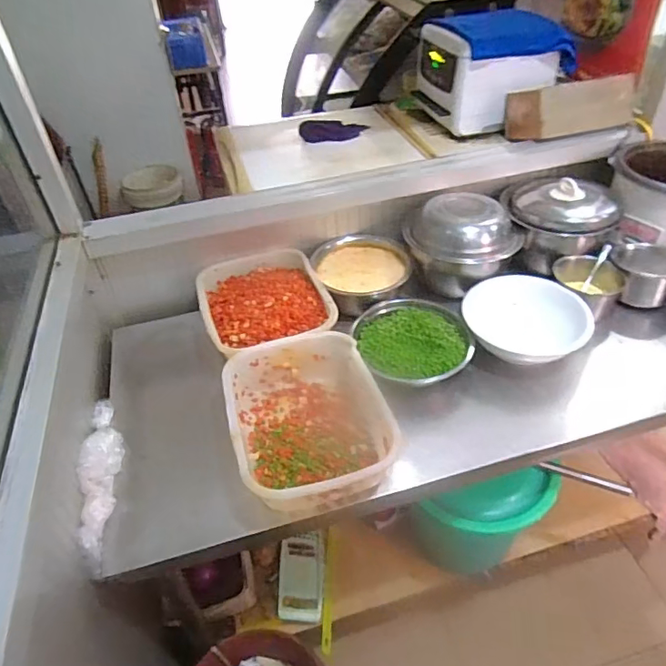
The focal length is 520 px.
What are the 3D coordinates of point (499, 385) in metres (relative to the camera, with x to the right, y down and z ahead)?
(0.337, 0.106, 1.058)

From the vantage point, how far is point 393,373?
1.011 metres

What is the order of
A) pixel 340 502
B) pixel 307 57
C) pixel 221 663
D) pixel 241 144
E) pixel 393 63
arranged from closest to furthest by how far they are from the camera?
pixel 340 502, pixel 221 663, pixel 241 144, pixel 393 63, pixel 307 57

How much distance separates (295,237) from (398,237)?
246 millimetres

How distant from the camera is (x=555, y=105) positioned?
1.248 m

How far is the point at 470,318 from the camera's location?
1097mm

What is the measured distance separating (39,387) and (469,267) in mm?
876

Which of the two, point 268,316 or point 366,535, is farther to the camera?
point 366,535

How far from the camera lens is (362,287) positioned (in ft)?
3.881

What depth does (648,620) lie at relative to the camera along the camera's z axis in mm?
1474

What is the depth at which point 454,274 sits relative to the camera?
119.3 centimetres

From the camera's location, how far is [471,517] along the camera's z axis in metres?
1.149

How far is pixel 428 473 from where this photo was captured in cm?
86.8

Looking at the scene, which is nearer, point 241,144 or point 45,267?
point 45,267

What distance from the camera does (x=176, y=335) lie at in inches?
44.59

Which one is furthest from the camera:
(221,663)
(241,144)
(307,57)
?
(307,57)

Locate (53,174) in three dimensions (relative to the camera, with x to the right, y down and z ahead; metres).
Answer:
(-0.549, -0.311, 1.028)

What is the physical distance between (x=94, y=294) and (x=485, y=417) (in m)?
0.893

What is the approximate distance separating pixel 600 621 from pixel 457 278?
1.066 meters

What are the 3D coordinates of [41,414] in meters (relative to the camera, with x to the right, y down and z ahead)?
(-0.401, 0.112, 0.721)

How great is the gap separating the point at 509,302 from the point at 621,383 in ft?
0.871

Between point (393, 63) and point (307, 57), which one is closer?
point (393, 63)

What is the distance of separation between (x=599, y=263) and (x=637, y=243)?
12.0 centimetres
